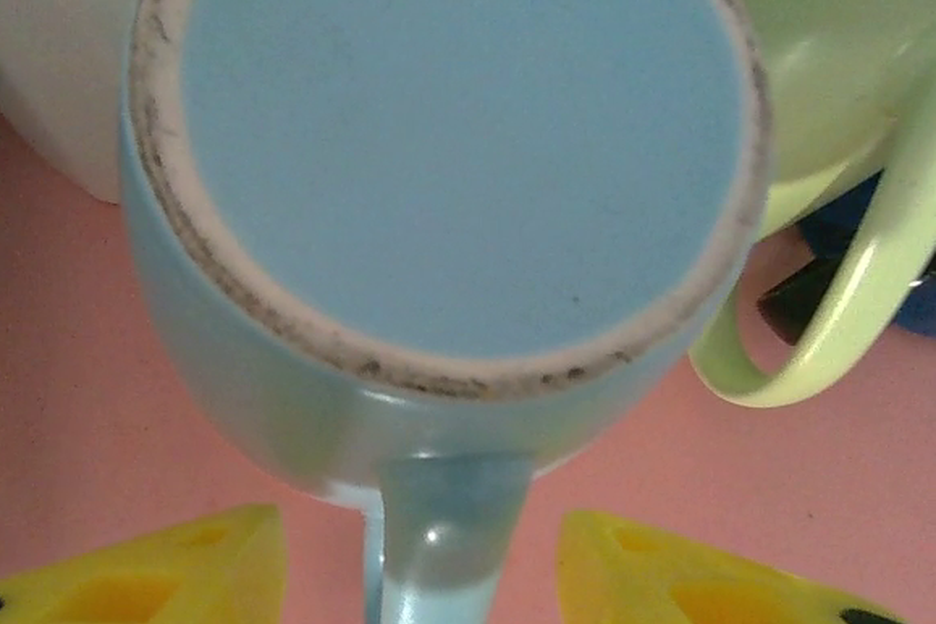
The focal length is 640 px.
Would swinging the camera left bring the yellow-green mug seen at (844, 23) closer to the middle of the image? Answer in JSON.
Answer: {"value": "no"}
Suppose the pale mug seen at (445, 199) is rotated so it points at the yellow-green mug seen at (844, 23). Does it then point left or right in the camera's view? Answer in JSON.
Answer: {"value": "right"}
